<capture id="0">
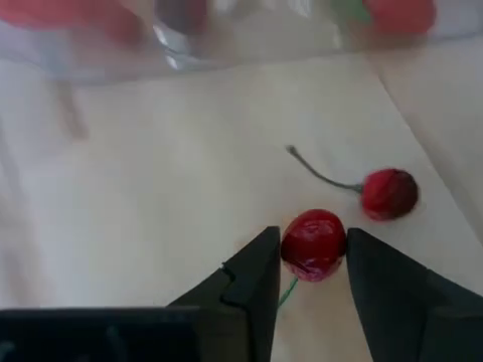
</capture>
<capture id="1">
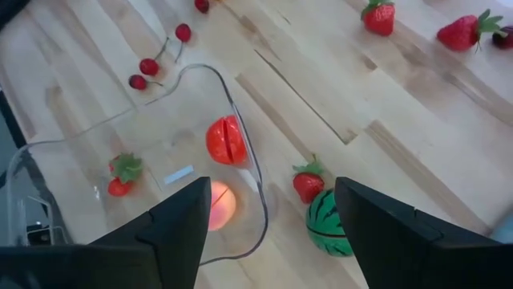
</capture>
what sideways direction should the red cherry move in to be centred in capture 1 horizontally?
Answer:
right
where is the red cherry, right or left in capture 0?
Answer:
right
